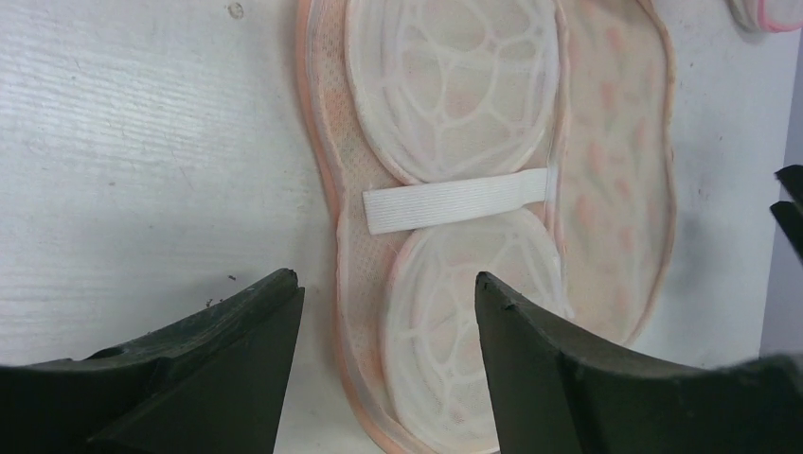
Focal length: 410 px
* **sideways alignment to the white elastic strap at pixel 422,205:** right 0.7 inches
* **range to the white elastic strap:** 8.6 inches
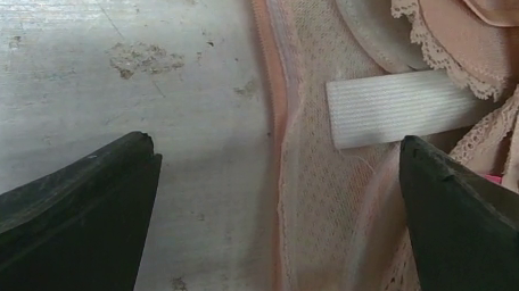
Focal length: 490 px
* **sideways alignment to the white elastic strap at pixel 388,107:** right 1.3 inches
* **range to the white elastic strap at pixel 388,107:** 5.7 inches
